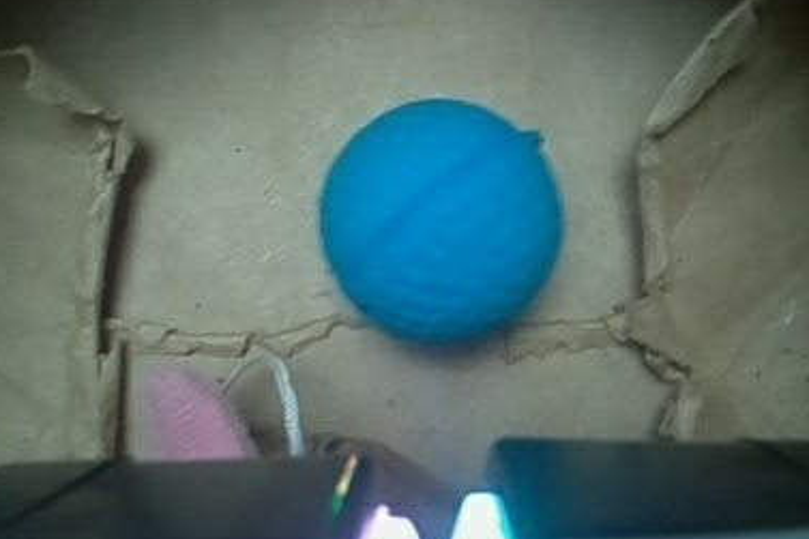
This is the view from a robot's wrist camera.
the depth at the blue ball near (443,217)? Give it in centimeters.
11.1 cm.

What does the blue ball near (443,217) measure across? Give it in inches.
1.6 in.

